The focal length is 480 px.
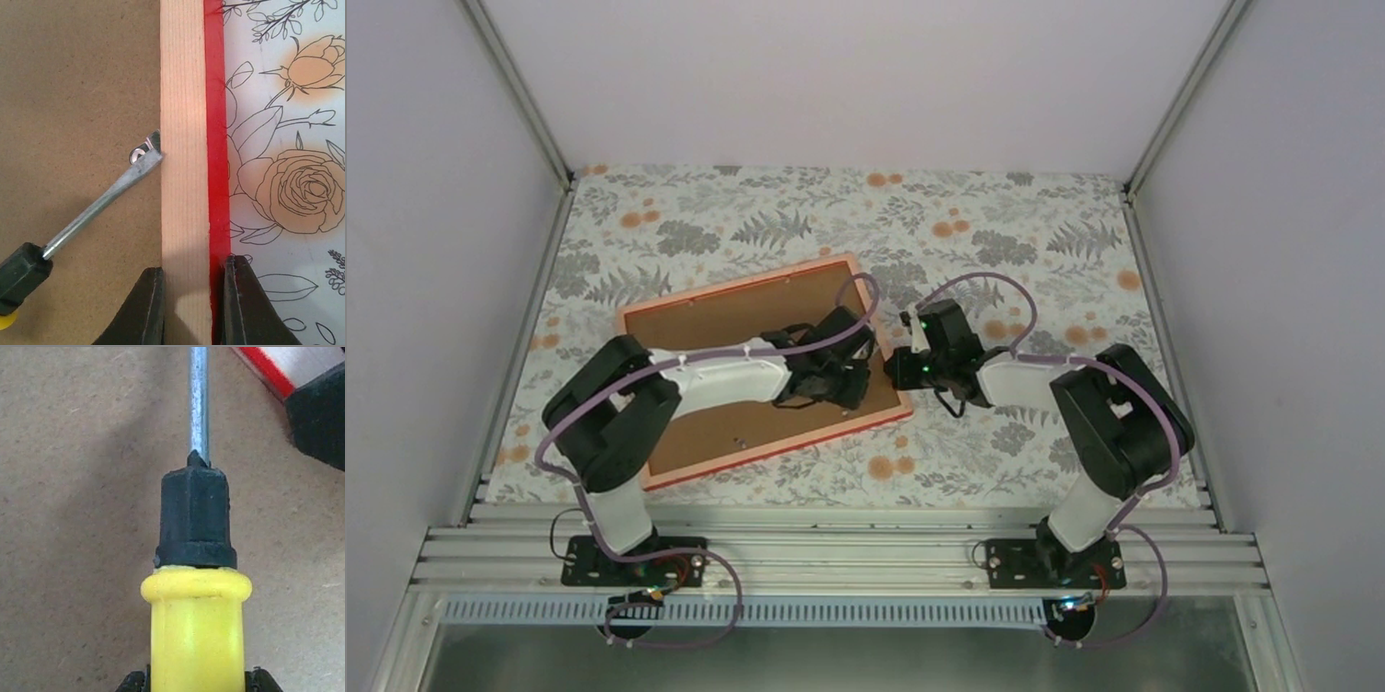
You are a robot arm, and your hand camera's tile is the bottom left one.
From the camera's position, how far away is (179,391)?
0.111 meters

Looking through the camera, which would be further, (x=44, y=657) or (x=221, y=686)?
(x=44, y=657)

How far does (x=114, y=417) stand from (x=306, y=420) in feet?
0.142

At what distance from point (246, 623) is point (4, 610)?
5.5 centimetres

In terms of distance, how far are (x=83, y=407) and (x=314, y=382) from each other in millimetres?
51

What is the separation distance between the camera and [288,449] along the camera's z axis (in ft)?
0.379

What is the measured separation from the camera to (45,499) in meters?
0.106

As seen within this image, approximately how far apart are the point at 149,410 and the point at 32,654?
0.060 meters

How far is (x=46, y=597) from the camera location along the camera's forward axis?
0.105 meters

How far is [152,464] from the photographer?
0.110 meters

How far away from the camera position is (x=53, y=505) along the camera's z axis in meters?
0.106

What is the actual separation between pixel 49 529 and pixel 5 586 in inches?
0.61

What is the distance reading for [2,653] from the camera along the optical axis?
104 millimetres

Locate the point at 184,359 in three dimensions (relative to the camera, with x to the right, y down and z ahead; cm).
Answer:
(0.3, -3.8, 11.2)

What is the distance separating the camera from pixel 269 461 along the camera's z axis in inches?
4.50

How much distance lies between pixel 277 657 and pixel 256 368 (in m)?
0.070

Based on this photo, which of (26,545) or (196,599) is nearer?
(196,599)

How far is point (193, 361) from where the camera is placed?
99 millimetres

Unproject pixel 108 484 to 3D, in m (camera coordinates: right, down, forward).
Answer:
(-0.014, -0.008, 0.108)

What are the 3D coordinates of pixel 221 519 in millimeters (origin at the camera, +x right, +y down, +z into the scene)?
(9, 0, 85)

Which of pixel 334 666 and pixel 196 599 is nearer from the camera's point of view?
pixel 196 599
